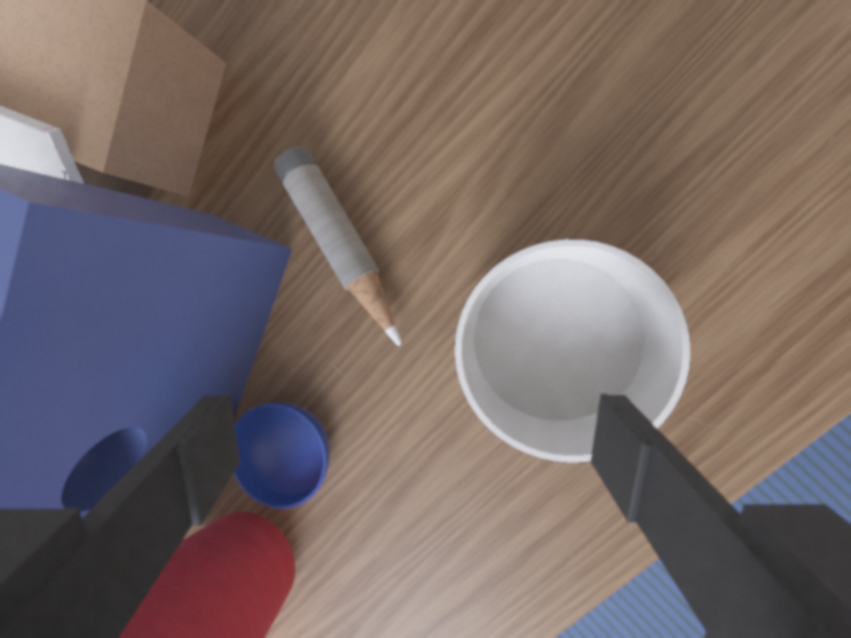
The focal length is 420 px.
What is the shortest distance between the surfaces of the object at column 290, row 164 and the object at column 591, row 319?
0.029m
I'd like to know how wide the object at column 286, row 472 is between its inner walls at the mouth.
0.047m
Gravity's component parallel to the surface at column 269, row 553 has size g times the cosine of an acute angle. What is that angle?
6°
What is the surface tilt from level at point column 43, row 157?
37°
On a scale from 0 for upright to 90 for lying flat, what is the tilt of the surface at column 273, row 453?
90°
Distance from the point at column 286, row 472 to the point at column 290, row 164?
0.144m
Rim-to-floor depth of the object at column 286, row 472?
0.008m
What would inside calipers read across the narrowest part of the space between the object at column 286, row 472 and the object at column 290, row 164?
0.055m
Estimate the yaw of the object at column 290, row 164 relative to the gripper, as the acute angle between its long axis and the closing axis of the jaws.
59°
